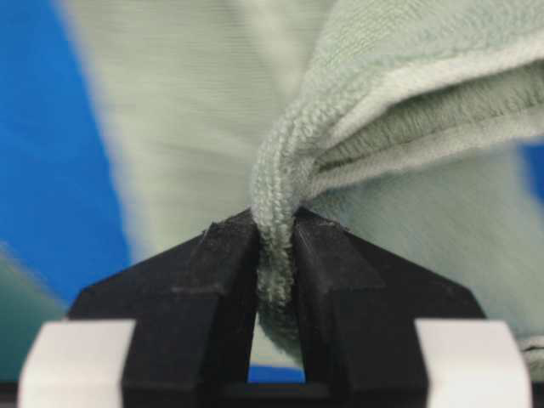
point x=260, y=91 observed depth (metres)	0.26
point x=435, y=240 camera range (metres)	0.24
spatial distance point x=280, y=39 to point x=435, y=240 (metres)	0.11
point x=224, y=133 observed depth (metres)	0.28
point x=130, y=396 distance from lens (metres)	0.07
